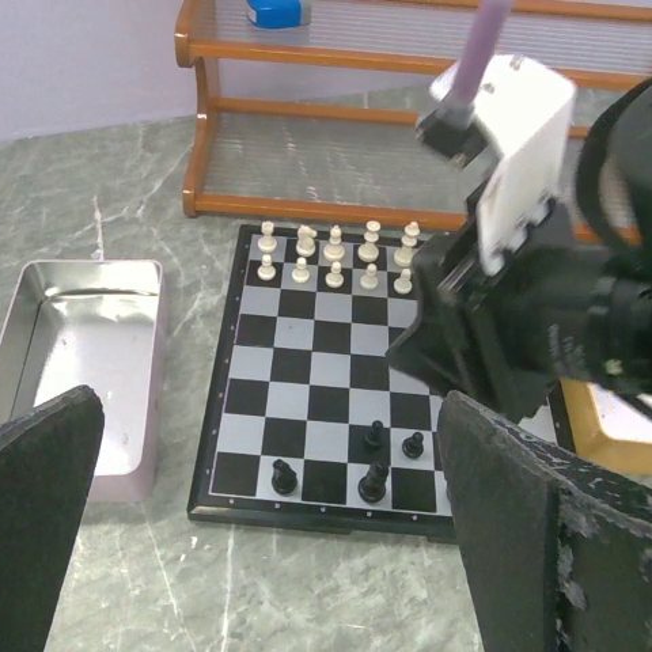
the board at (307, 383) left-right offset from the jaws - Right by 0.017 m
axial distance tip to the board at (307, 383) - 0.180 m
estimated depth of the black pawn at (371, 488) - 0.406 m
lateral correction for the metal tray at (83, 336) - Left by 0.175 m
the metal tray forward offset from fingertips along the gripper's axis - 0.230 m
